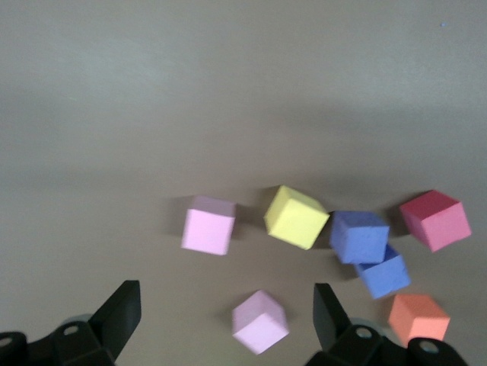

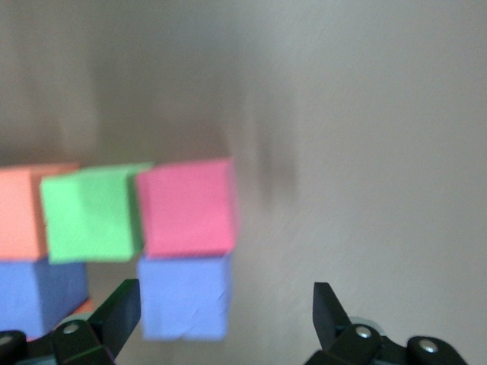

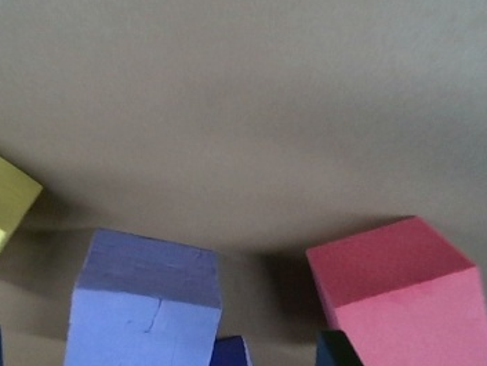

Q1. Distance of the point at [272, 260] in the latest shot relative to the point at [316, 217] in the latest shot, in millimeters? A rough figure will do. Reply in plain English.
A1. The actual distance between the point at [316, 217] in the latest shot and the point at [272, 260] in the latest shot is close to 32 mm.

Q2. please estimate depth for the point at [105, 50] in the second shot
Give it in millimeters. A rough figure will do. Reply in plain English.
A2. The z-distance from the camera to the point at [105, 50] in the second shot is 243 mm.

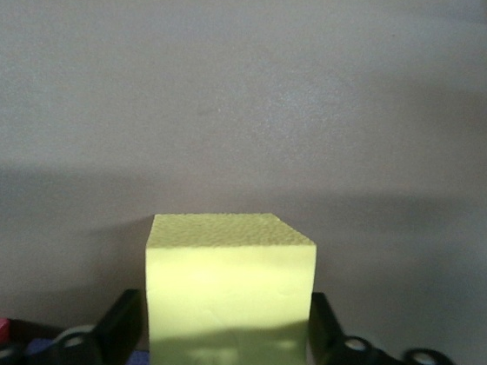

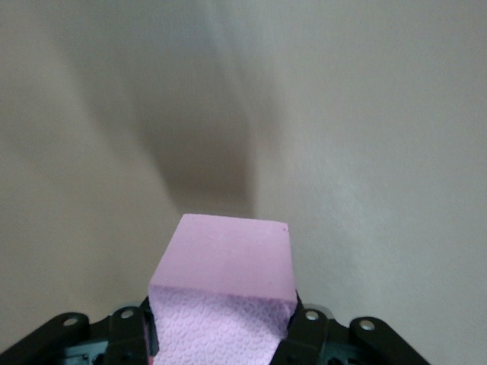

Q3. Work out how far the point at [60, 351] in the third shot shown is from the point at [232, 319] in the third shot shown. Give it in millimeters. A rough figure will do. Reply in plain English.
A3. Straight-line distance, the point at [60, 351] in the third shot shown to the point at [232, 319] in the third shot shown: 96 mm.

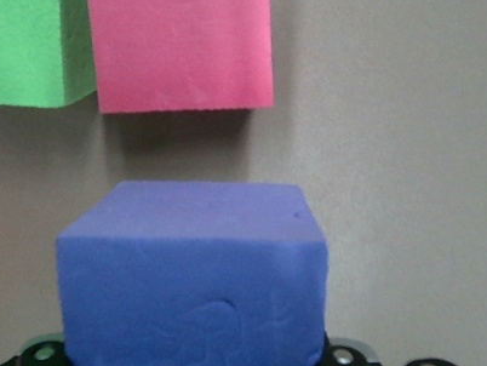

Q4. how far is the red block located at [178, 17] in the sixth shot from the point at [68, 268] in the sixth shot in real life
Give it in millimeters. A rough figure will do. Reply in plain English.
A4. Taking depth into account, the point at [68, 268] in the sixth shot and the red block located at [178, 17] in the sixth shot are 86 mm apart.

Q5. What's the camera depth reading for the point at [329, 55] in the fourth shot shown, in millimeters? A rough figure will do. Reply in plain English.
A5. The scene depth at the point at [329, 55] in the fourth shot shown is 177 mm.

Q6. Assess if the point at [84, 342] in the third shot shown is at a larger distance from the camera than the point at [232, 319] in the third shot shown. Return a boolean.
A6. false

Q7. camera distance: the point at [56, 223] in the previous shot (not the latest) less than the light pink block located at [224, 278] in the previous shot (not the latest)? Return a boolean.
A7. false

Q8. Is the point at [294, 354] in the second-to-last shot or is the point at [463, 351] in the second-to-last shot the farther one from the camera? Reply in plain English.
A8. In terms of distance to the camera, between the point at [294, 354] in the second-to-last shot and the point at [463, 351] in the second-to-last shot the larger belongs to the point at [463, 351] in the second-to-last shot.

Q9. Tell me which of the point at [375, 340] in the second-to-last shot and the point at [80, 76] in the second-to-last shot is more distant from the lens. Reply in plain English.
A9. Comparing how far the point at [375, 340] in the second-to-last shot and the point at [80, 76] in the second-to-last shot are from the camera, the farther is the point at [80, 76] in the second-to-last shot.

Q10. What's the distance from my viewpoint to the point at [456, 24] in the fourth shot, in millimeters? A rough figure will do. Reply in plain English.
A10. The point at [456, 24] in the fourth shot lies at roughly 190 mm from the camera.

